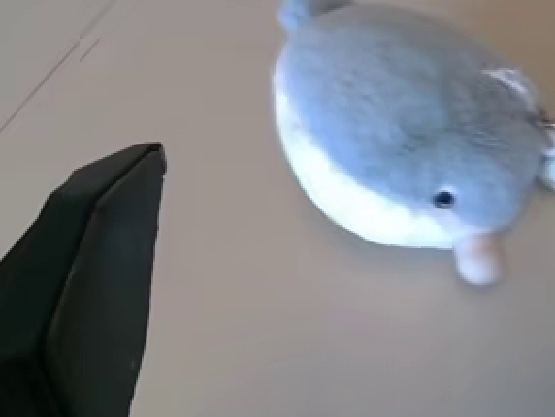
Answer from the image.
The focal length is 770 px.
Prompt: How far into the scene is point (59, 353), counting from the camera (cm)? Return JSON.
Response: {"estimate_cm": 8.5}

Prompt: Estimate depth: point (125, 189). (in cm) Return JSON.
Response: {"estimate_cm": 11.0}

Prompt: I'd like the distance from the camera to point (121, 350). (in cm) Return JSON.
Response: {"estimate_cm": 10.4}

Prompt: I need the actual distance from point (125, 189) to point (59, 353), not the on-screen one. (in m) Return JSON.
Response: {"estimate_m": 0.031}

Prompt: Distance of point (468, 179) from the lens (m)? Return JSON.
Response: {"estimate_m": 0.221}

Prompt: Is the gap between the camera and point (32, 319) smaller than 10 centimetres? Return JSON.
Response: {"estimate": true}

